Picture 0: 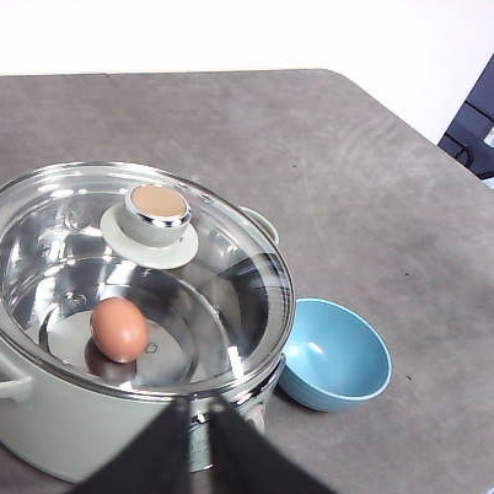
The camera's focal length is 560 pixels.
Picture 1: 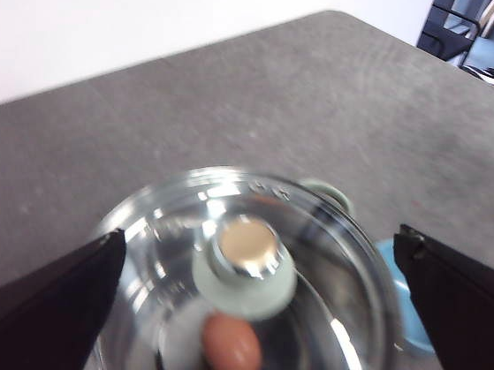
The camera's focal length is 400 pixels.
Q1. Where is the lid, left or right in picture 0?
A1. left

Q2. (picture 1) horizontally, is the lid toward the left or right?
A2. right

